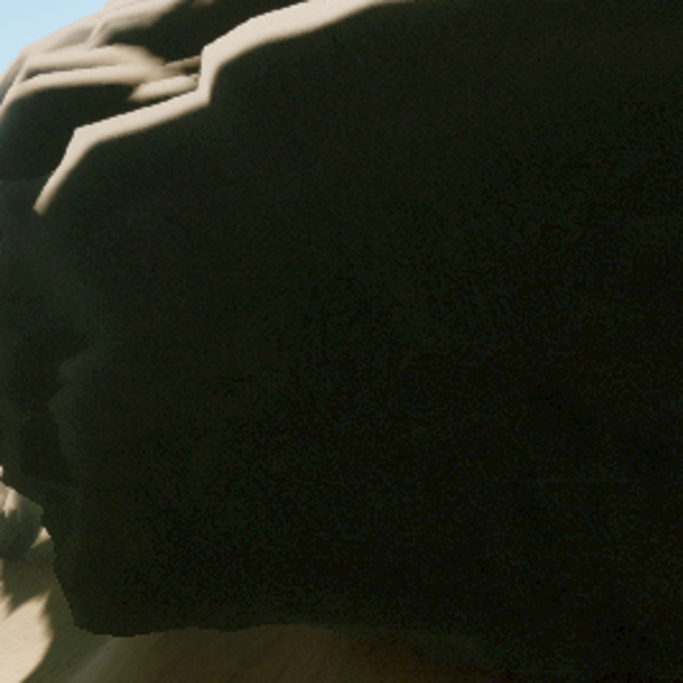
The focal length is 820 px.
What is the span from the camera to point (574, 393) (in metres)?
7.46

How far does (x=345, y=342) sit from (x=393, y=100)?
2126mm

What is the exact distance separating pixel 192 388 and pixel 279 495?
1.35 m

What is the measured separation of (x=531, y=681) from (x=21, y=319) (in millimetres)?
6859

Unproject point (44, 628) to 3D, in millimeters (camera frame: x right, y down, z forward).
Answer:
(-10332, 9682, 29717)

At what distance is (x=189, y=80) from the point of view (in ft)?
27.0

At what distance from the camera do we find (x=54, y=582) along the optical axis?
32271mm

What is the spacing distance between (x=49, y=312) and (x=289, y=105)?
3586 mm

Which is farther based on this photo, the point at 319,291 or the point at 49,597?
the point at 49,597

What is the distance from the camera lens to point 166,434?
7717mm

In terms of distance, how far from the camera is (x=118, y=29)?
360 inches

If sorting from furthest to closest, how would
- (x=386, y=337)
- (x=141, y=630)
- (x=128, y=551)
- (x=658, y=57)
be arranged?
1. (x=141, y=630)
2. (x=128, y=551)
3. (x=386, y=337)
4. (x=658, y=57)

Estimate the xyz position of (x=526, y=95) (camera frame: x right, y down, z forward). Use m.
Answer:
(1.41, -1.90, 6.04)

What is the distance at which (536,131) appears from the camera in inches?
247

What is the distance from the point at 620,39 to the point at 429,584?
17.5 feet

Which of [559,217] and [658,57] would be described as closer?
[658,57]

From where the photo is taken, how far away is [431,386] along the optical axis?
283 inches

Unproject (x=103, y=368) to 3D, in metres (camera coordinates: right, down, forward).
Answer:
(-2.18, 0.20, 7.49)

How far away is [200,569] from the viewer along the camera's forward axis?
875cm

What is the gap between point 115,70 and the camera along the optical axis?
334 inches

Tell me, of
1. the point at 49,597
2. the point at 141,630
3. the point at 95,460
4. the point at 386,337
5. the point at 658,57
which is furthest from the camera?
the point at 49,597

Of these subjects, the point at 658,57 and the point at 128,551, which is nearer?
the point at 658,57

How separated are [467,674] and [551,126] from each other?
269 inches
